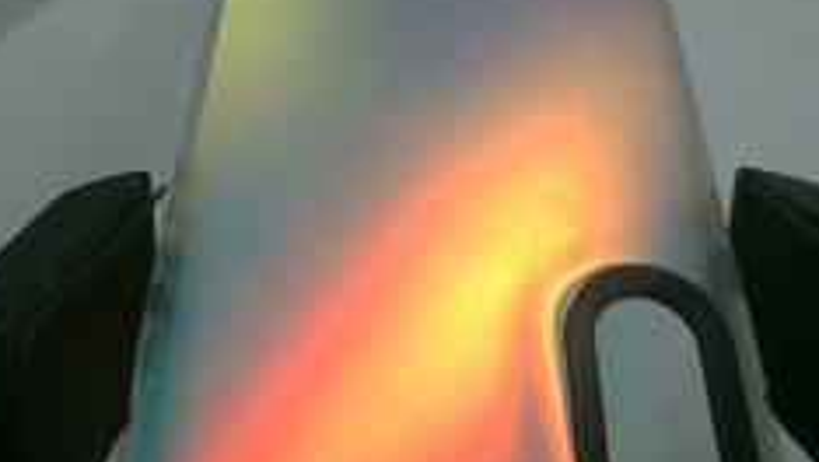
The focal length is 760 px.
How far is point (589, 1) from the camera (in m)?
0.106
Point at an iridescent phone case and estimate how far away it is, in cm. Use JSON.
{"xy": [442, 194], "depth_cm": 9.0}
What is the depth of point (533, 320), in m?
0.081
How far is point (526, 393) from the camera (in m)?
0.077
